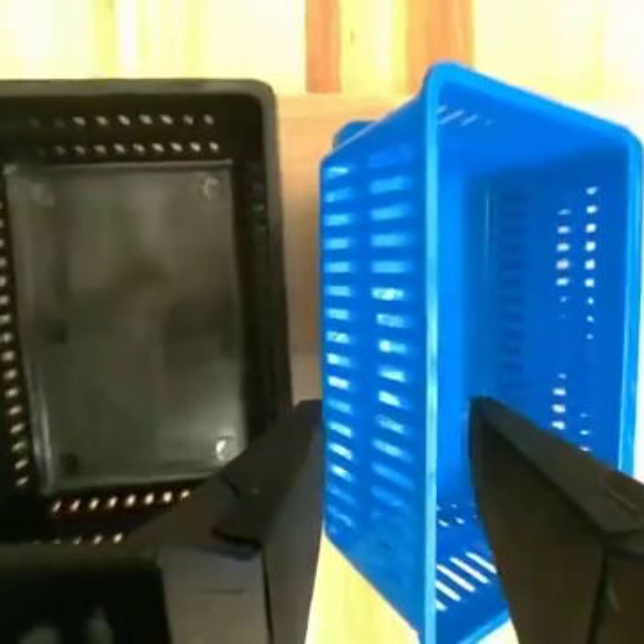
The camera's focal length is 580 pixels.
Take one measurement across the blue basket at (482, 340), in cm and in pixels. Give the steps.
Actual size ≈ 11.1 cm
Edges: (322, 353), (637, 353)
Apparent size = 637 - 322 = 315 px
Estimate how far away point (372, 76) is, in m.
0.291
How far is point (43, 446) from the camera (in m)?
0.230
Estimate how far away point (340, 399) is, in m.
0.198
